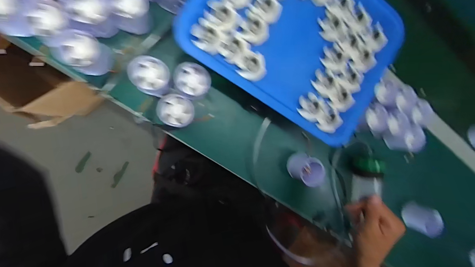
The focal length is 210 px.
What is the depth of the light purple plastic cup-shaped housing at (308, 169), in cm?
42.9
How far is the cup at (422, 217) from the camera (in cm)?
50.6
